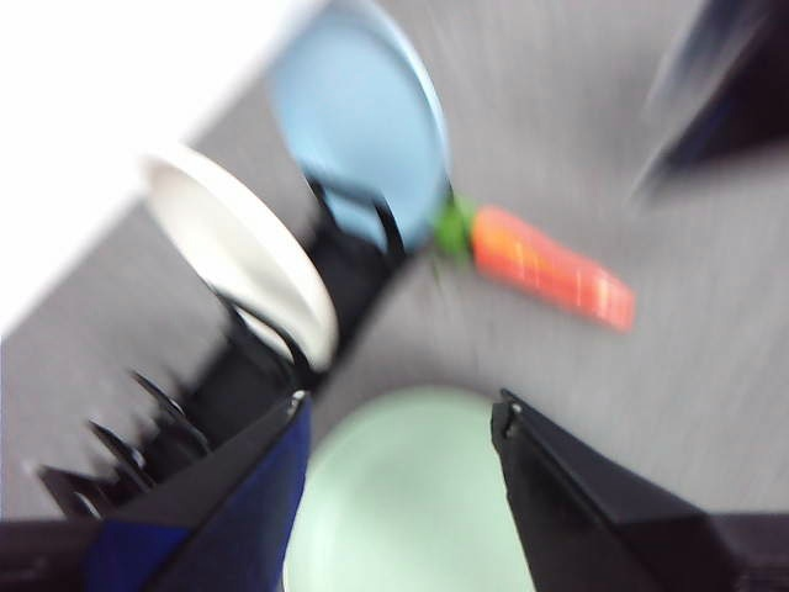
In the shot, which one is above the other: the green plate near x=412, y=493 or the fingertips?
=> The fingertips appear above the green plate near x=412, y=493 in the shot.
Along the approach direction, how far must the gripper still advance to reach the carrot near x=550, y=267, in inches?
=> 13.4 in ahead.
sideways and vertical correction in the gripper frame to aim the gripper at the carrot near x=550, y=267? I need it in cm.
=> Aligning the claw with the carrot near x=550, y=267 in the tool frame takes 12.5 cm right and 7.1 cm down.
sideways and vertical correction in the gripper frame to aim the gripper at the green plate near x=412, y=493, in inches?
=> Move the gripper 0.3 in right and 8.4 in down.
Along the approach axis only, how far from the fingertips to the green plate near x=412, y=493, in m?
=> Around 0.227 m forward.
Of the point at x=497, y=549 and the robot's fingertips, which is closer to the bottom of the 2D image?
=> The point at x=497, y=549 is closer to the bottom edge than the robot's fingertips.
